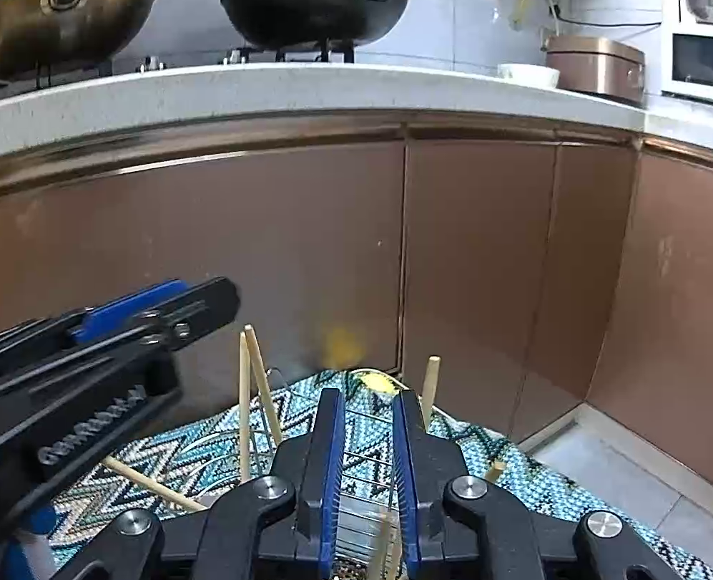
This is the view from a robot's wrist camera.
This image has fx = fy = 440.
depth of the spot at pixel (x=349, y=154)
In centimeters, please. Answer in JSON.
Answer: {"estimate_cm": 43.2}
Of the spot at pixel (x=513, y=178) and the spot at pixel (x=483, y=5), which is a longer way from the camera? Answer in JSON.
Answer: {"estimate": "spot at pixel (x=483, y=5)"}
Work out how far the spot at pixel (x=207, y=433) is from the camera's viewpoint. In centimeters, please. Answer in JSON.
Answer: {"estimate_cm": 40.6}
